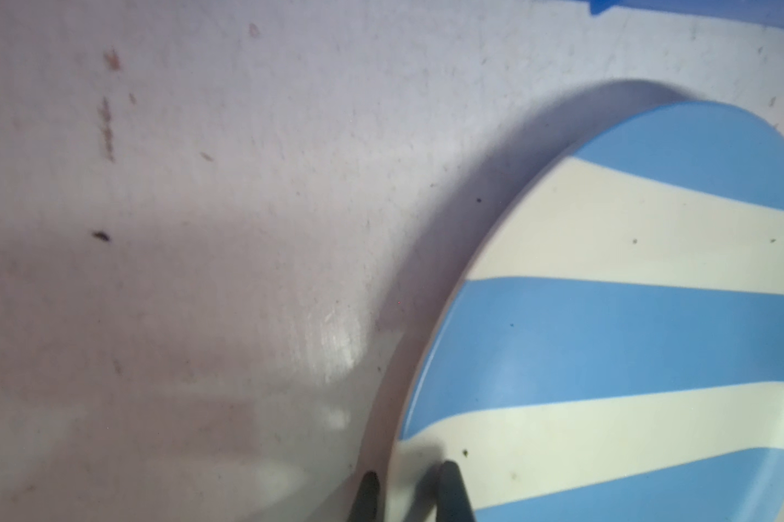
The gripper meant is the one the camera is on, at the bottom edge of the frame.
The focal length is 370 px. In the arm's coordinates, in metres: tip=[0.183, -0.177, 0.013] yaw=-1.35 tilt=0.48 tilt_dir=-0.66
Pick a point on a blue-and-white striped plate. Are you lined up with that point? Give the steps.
Blue-and-white striped plate: pixel (618, 387)
Going straight down, the gripper lands at: (381, 500)
Offset right in the picture ≈ 0.076 m
Offset up in the picture ≈ 0.019 m
Picture right, in the arm's axes = (cos(yaw), sin(yaw)) = (cos(-1.35), sin(-1.35)) = (0.219, -0.976)
Picture up, in the arm's axes = (-sin(yaw), cos(yaw)) = (0.976, 0.219)
Move = offset right × picture right + offset up × picture up = 0.076 × (0.219, -0.976) + 0.019 × (0.976, 0.219) = (0.035, -0.070) m
New position = tip + move = (0.183, -0.177) + (0.035, -0.070) = (0.218, -0.247) m
Distance to move = √(0.035² + (-0.070)²) = 0.078 m
Lined up (within 0.02 m)? 0.078 ≥ 0.02, so no
